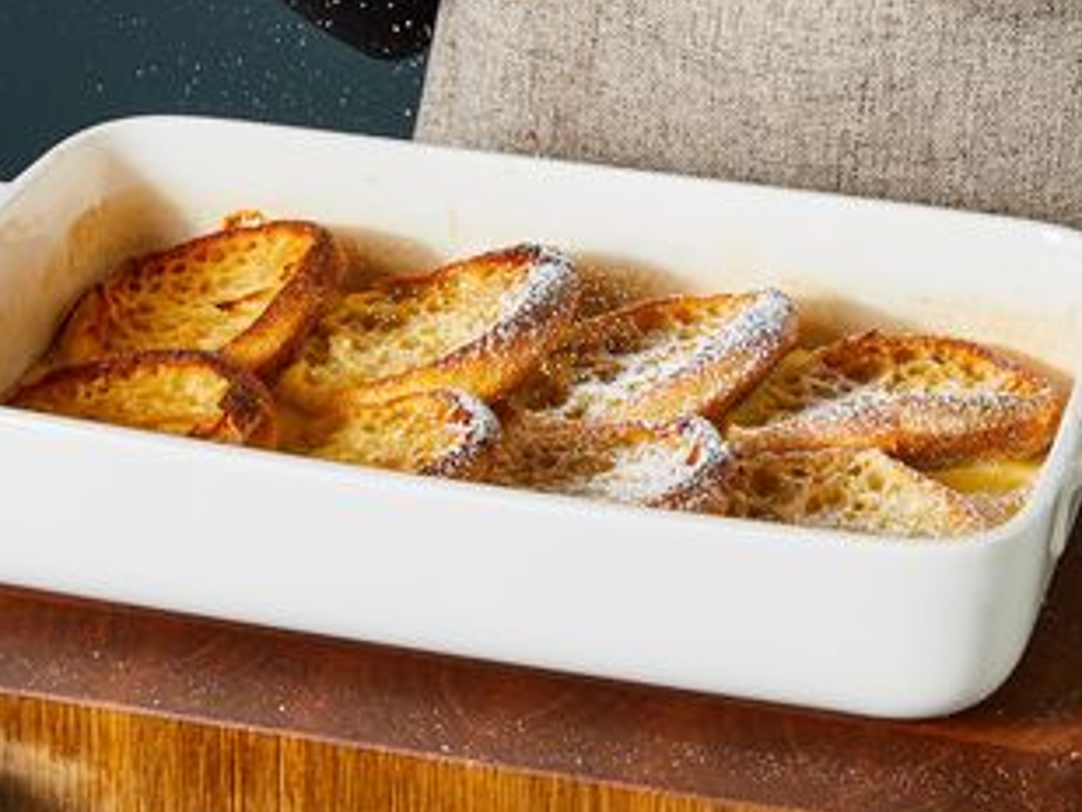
estimated depth of pixel (120, 544):
4 feet
the browned bread slice at (901, 400) z-depth:
4 feet
the white ceramic baking dish depth (from camera):
4 feet
pixel (323, 232) depth value:
5 feet
distance camera to pixel (611, 712):
4 feet
estimated depth of pixel (950, 250):
4 feet
